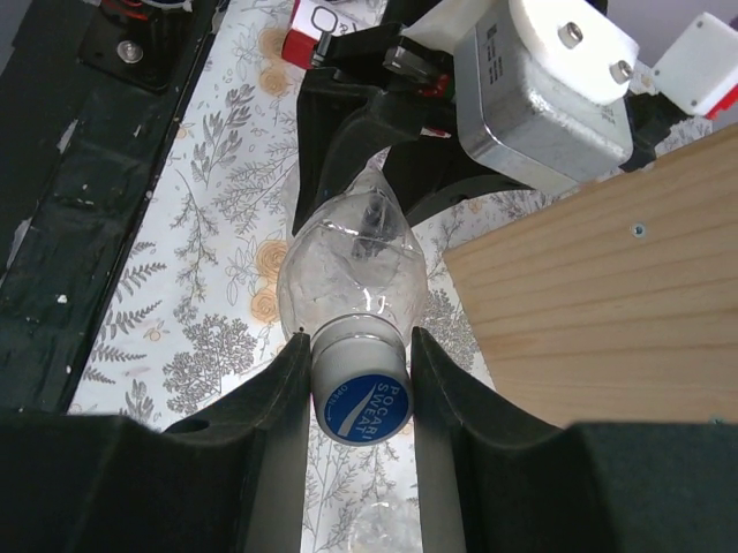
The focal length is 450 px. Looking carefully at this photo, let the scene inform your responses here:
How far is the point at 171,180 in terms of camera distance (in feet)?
1.24

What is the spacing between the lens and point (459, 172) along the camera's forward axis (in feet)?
0.65

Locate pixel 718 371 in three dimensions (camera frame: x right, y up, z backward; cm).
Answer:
(20.6, -5.3, -26.4)

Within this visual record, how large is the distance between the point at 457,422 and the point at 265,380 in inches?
1.70

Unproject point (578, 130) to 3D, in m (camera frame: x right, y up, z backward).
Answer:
(0.049, 0.036, -0.106)

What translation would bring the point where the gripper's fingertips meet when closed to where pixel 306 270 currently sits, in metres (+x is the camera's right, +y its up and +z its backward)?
(-0.022, 0.023, -0.017)

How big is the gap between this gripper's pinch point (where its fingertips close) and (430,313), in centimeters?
30.6

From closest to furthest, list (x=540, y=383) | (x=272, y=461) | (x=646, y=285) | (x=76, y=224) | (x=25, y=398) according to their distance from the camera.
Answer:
(x=272, y=461) < (x=646, y=285) < (x=25, y=398) < (x=76, y=224) < (x=540, y=383)

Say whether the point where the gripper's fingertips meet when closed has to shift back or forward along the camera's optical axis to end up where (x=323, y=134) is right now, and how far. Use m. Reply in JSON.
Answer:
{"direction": "forward", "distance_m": 0.064}

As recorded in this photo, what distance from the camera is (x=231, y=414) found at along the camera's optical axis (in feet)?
0.26

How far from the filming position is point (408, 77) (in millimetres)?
157

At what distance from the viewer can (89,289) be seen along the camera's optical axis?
344 mm

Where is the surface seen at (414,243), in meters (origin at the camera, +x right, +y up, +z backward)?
(0.019, 0.016, -0.187)

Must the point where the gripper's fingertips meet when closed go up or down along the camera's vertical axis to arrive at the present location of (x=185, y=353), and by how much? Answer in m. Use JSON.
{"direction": "down", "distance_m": 0.038}

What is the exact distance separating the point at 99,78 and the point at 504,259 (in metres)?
0.37

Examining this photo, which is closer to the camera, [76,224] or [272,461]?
[272,461]

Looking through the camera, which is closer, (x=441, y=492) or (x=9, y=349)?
(x=441, y=492)

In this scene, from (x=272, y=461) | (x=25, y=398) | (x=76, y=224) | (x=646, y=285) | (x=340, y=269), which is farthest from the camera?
(x=76, y=224)

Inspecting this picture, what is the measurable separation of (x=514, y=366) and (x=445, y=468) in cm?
36.5

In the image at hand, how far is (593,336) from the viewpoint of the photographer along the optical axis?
0.33m

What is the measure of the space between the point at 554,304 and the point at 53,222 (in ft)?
1.29

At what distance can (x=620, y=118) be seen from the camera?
0.377ft

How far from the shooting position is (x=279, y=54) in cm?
43.8

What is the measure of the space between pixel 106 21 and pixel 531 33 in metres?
0.41

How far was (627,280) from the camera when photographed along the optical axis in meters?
0.29

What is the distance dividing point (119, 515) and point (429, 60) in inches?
6.00

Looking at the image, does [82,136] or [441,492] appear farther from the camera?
[82,136]
